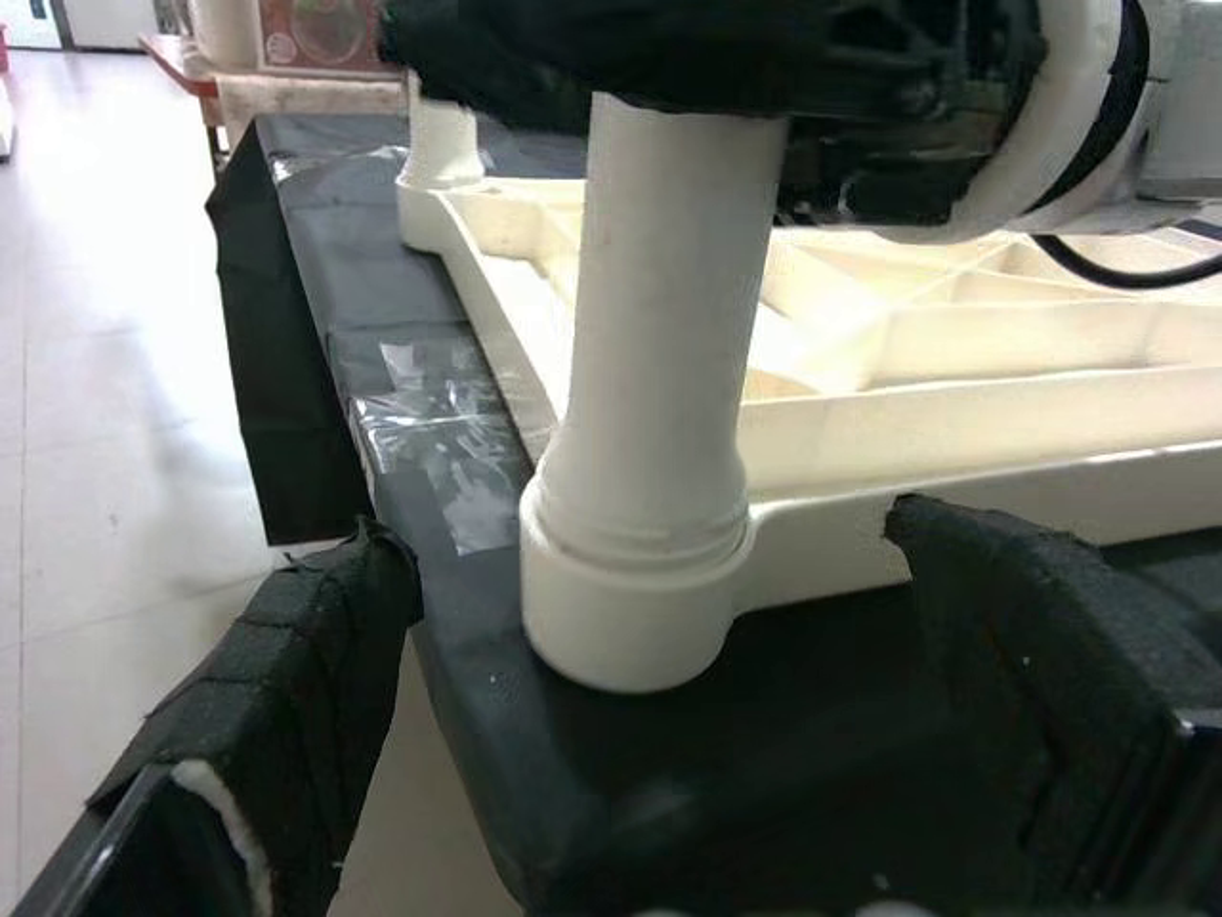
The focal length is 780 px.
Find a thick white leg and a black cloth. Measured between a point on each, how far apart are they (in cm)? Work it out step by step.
Thick white leg: at (443, 157), depth ~ 44.3 cm
Black cloth: at (808, 778), depth ~ 17.5 cm
Difference in the image plane ~ 28.5 cm
Depth difference = 44.3 - 17.5 = 26.8 cm
Distance = sqrt(difference in the image plane**2 + depth difference**2) = sqrt(28.5**2 + 26.8**2) = 39.1 cm
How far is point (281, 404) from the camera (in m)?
0.848
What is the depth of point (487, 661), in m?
0.195
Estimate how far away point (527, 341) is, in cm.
27.8
